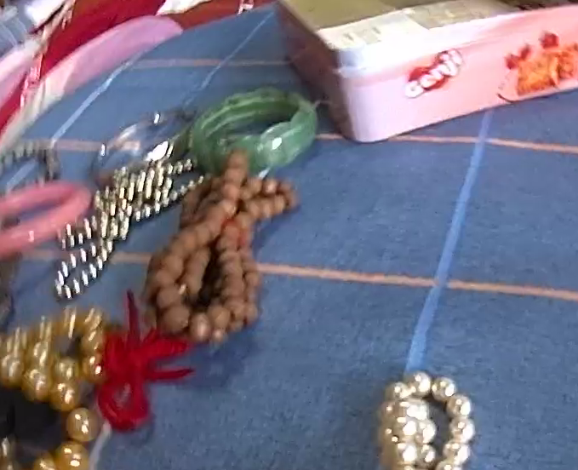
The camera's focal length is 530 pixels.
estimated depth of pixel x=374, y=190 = 0.206 metres
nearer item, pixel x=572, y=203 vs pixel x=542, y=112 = pixel x=572, y=203
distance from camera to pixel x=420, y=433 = 0.116 metres
